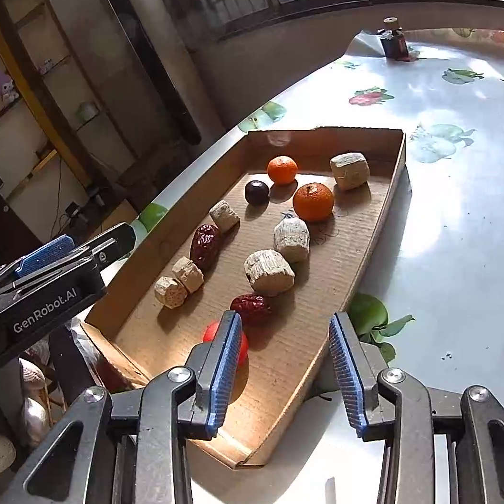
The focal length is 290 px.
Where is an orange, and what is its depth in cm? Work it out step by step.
Pixel: (312, 200)
Endpoints: (292, 202), (333, 202)
Apparent size = 333 - 292 = 41 px
Physical size ~ 3.4 cm
Distance = focal length * physical size / apparent size = 290 * 3.4 / 41 = 24.0 cm
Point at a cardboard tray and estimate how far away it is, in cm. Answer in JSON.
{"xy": [145, 338], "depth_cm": 22.9}
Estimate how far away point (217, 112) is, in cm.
204.9
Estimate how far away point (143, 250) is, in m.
0.27
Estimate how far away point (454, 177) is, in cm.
23.9
